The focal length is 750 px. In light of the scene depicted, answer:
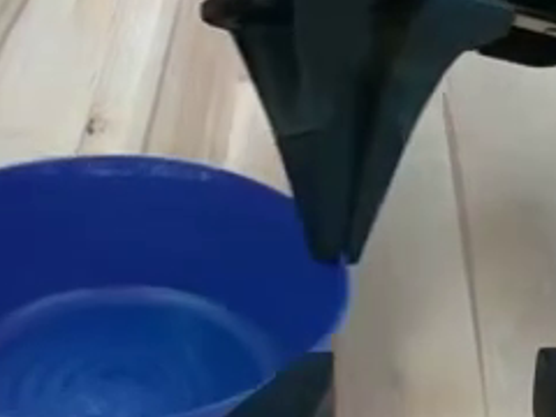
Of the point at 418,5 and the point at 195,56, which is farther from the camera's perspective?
the point at 195,56

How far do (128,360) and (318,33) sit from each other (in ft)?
0.361

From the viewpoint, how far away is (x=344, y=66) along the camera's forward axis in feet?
0.674

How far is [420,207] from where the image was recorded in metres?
0.286

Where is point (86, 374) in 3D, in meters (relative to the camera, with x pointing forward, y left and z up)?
(0.224, 0.055, -0.049)

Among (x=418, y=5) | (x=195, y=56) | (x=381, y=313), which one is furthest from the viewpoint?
(x=195, y=56)

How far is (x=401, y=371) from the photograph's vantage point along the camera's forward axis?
9.28 inches

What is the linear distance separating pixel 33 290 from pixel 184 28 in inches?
7.49

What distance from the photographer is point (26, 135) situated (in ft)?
1.105

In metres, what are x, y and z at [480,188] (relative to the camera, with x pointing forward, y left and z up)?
(0.290, -0.080, 0.008)

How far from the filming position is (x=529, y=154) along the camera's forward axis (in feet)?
0.989

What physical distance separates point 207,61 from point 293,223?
170mm

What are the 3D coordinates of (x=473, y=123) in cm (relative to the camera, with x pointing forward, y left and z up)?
(31.7, -8.4, 3.6)

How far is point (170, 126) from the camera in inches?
13.13

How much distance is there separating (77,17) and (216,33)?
74mm

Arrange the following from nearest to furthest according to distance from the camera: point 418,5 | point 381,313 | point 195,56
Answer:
1. point 418,5
2. point 381,313
3. point 195,56

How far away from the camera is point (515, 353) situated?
23.6 centimetres

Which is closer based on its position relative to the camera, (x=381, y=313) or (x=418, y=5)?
(x=418, y=5)

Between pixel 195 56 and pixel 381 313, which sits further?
pixel 195 56

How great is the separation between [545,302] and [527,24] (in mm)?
93

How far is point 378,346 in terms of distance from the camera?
24.4 centimetres

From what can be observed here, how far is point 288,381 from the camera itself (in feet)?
0.302
